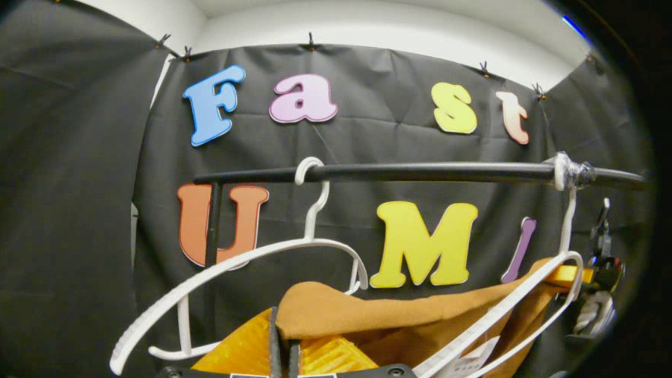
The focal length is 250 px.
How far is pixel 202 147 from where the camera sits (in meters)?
0.675

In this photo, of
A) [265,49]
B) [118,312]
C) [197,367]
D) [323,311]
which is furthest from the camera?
[265,49]

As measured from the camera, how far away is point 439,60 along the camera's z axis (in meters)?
0.779

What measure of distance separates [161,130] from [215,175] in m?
0.594

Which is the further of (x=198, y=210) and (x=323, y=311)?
(x=198, y=210)

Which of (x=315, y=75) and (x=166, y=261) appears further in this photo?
(x=315, y=75)

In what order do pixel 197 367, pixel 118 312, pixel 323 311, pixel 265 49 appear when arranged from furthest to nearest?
pixel 265 49, pixel 118 312, pixel 323 311, pixel 197 367

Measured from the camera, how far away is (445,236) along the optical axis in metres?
0.644

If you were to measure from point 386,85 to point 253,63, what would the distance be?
0.473 meters

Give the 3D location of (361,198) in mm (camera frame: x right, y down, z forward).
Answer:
(66, 29, 643)

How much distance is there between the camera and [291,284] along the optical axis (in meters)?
0.605

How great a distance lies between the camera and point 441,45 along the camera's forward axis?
3.841 ft

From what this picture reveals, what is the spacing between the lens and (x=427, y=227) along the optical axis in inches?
25.44

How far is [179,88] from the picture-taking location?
70.1cm

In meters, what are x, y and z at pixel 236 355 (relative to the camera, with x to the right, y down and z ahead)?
(-0.037, 0.078, 0.073)

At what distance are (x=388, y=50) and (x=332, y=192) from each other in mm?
662

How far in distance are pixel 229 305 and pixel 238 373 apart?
0.652 metres

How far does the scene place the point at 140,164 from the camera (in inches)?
24.43

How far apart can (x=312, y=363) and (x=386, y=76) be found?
87.3cm

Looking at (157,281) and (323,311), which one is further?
(157,281)

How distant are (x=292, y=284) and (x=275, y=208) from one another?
0.238 metres

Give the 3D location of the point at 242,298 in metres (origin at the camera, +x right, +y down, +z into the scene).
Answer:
(-0.252, 0.349, 0.584)

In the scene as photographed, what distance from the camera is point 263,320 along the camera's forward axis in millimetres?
110
